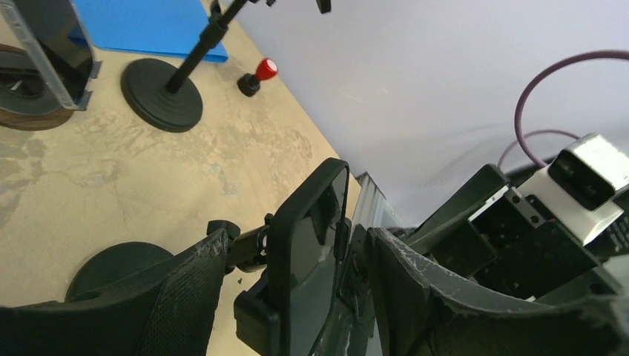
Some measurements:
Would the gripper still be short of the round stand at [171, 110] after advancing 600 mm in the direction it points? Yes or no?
no
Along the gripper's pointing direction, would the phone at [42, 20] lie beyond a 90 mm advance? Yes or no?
yes
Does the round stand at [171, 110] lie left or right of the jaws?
left
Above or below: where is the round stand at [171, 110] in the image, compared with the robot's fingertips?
above
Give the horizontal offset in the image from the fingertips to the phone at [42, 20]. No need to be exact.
200 mm left
